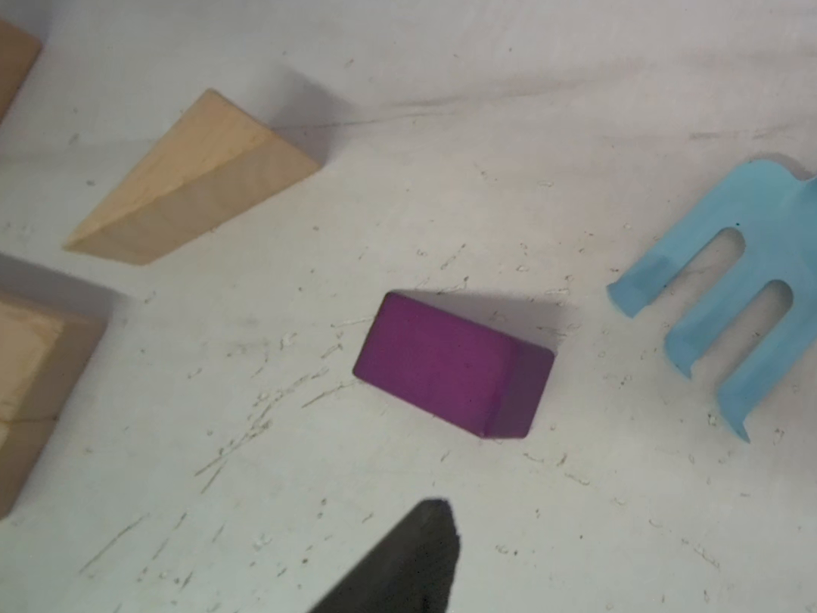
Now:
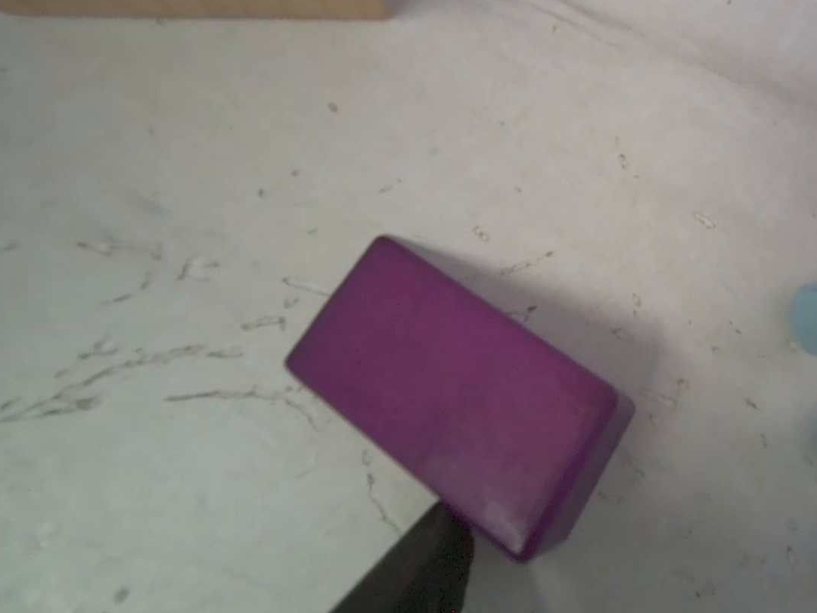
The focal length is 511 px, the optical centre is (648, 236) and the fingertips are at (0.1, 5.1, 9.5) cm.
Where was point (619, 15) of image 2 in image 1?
[447, 94]
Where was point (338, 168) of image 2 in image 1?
[333, 257]
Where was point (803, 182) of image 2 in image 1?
[598, 130]
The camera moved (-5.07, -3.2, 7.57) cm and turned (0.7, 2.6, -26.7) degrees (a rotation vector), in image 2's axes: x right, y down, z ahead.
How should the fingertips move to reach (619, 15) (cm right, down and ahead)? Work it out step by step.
In image 1: (447, 94)
Lens distortion: small
Without the rotation = (447, 94) rotated by (-0.7, -2.6, 26.7) degrees = (507, 17)
Shift in x = 507 - 619 = -112 px
Pixels from centre = 507 - 648 = -141 px
Depth = (focal length · move right - pixels from centre · move ahead) / shift = (511 · (-5.07) - (-141) · 7.57) / (-112) = (-2590.77 - (-1067.37)) / (-112) = -1523.4 / (-112) = 13.6 cm
Right of the camera ≈ -0.8 cm
Down from the camera ≈ -5.5 cm
Offset = (right, down, depth) - fingertips = (-0.8, -5.5, 13.6) - (0.1, 5.1, 9.5) = (-0.9, -10.6, 4.1) cm
Would the fingertips close on that exact spot? no
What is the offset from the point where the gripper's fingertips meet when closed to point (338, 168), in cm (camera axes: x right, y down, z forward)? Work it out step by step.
In image 1: (333, 257)
Lens distortion: small, but non-square pixels can throw off triangulation
Estimated depth ≈ 10.6 cm
Right of the camera = (x - centre x) · depth / focal length = (338 - 648) · 10.6 / 511 = -6.4 cm
Down from the camera = (y - centre y) · depth / focal length = (168 - 236) · 10.6 / 511 = -1.4 cm
Offset = (right, down, depth) - fingertips = (-6.4, -1.4, 10.6) - (0.1, 5.1, 9.5) = (-6.5, -6.5, 1.1) cm
Would the fingertips close on that exact spot? no
